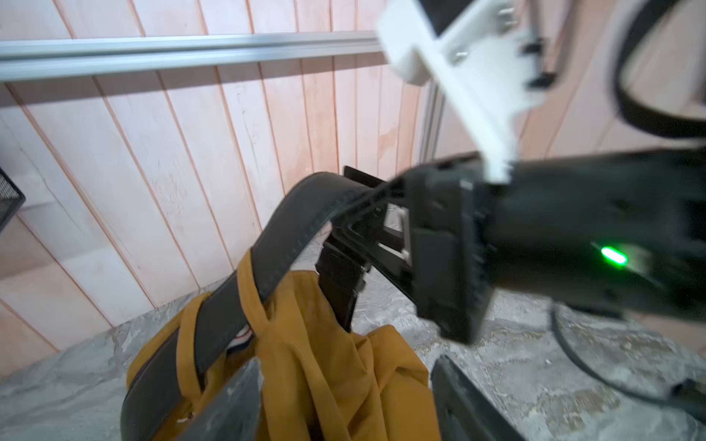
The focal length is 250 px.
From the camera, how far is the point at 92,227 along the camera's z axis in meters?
0.342

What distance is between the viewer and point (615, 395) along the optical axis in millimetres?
338

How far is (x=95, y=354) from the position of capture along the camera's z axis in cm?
38.0

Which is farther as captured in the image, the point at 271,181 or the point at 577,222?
the point at 271,181

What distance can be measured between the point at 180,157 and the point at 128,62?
125 mm

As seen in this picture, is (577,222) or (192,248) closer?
(577,222)

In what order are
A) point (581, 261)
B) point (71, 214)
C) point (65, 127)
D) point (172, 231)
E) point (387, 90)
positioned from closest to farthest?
1. point (581, 261)
2. point (65, 127)
3. point (71, 214)
4. point (172, 231)
5. point (387, 90)

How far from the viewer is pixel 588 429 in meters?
0.310

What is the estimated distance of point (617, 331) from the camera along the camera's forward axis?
1.341ft

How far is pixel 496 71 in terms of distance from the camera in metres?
0.103

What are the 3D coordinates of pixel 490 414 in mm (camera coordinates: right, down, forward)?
(35, 47, 64)

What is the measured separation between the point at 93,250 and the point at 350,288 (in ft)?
1.376

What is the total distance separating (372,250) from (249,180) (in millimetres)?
380

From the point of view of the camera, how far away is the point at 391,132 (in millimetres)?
611

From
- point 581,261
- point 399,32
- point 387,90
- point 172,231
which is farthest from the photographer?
point 387,90

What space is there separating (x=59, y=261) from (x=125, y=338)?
5.93 inches

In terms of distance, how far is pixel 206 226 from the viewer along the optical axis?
1.454 ft

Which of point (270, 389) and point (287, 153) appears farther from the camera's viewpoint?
point (287, 153)

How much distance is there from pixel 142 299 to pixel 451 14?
0.561 meters

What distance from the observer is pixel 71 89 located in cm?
28.2

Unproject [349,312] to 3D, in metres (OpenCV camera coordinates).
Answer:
(-0.003, 0.064, 0.181)

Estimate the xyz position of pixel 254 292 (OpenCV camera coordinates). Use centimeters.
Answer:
(-4.9, 3.4, 12.2)

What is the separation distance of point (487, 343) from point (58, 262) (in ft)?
2.091
